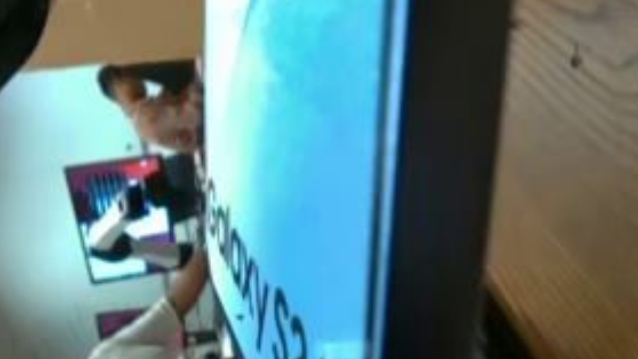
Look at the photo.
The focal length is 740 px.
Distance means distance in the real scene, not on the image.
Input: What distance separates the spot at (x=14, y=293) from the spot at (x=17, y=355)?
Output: 316 mm
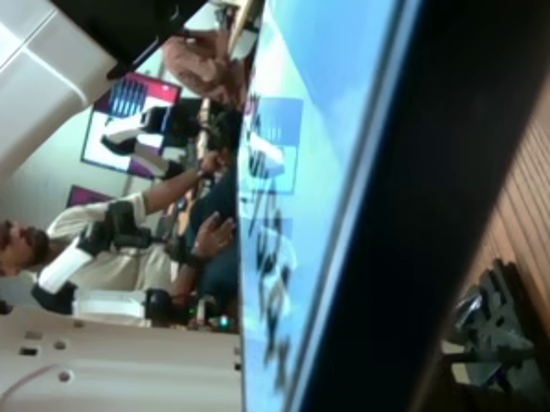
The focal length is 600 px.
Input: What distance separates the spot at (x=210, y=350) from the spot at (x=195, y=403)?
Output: 30 mm
